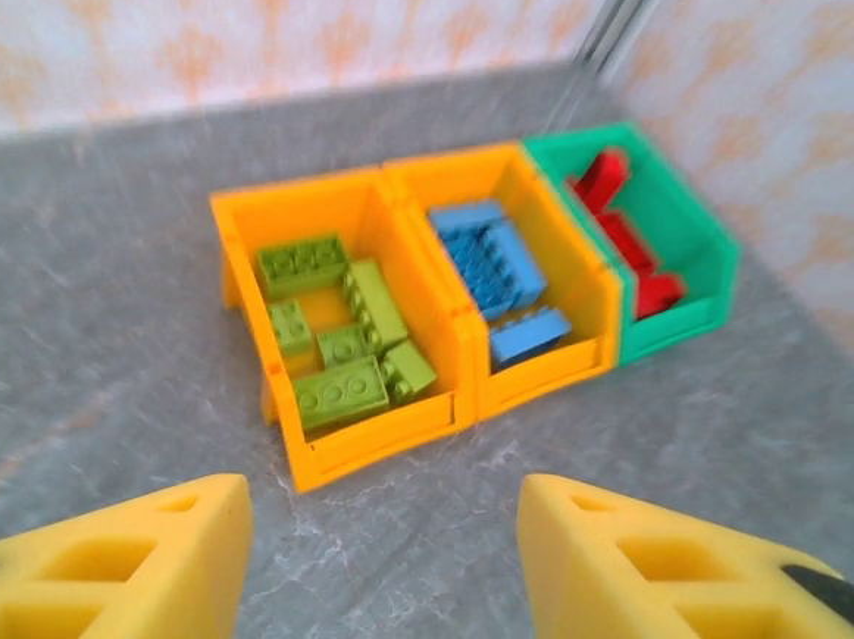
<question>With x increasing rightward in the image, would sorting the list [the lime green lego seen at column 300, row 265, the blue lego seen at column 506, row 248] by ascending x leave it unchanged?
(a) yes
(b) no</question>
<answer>(a) yes</answer>
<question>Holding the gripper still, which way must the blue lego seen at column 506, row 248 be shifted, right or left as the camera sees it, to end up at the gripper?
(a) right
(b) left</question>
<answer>(b) left</answer>
